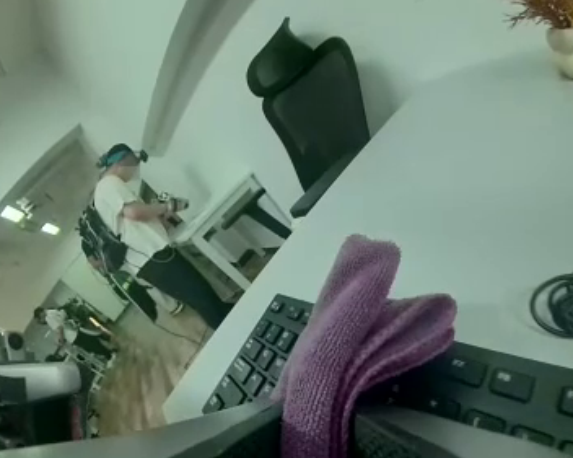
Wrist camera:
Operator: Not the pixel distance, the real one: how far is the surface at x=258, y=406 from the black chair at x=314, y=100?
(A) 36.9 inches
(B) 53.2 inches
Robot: A
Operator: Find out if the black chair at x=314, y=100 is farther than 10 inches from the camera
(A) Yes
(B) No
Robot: A
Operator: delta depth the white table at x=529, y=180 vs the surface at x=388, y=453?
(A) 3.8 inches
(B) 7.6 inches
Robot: A
